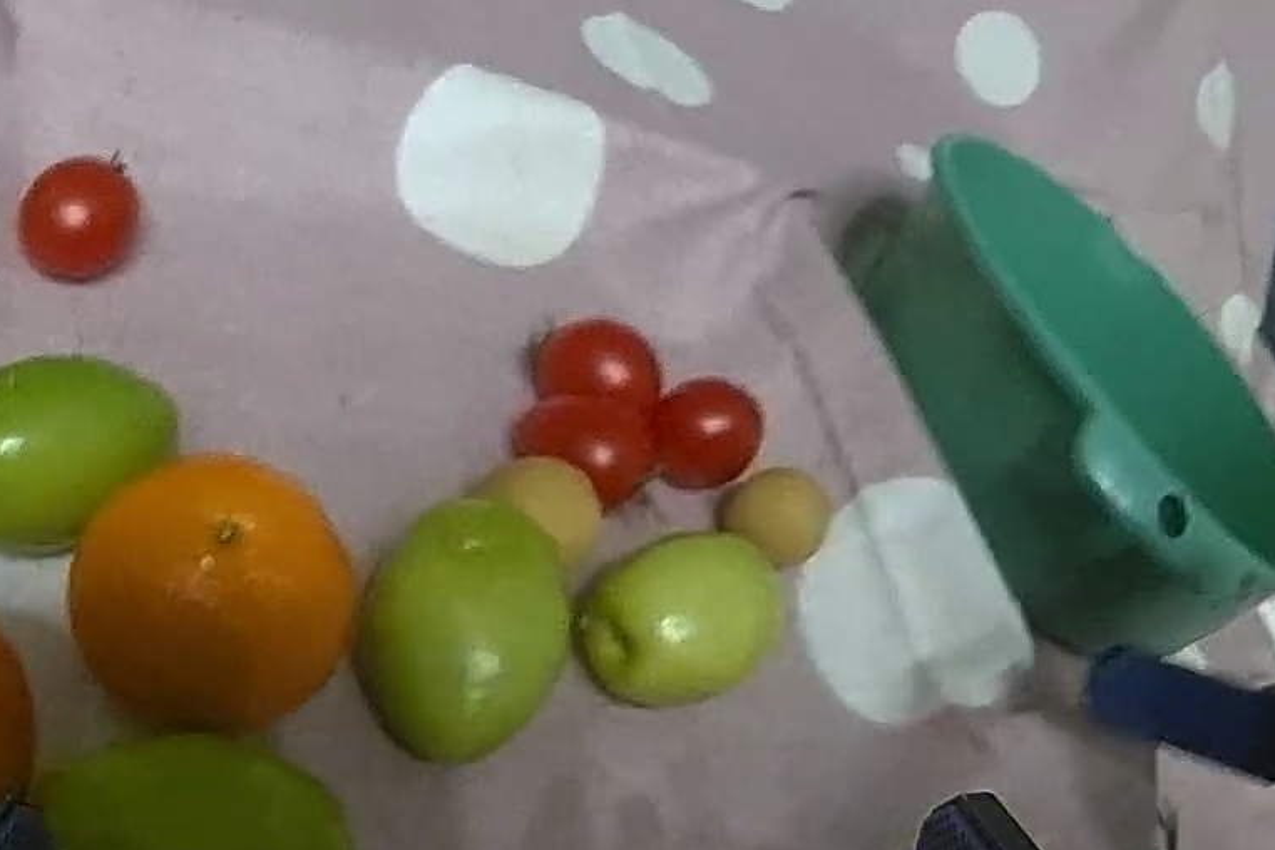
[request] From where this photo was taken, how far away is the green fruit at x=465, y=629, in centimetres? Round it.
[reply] 17 cm
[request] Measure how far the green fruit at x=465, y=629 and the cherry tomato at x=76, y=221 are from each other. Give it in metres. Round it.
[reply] 0.12 m
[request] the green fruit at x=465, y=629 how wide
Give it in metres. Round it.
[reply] 0.04 m
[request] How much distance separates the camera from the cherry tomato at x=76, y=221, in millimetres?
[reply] 206 mm
